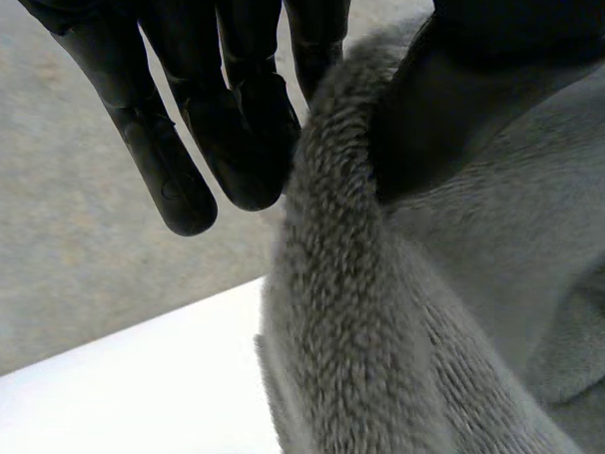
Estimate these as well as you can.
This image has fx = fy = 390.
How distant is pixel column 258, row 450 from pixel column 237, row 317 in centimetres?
26.6 cm
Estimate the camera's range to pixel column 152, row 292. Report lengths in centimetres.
66.9 cm
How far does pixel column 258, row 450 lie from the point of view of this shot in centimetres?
36.9 cm
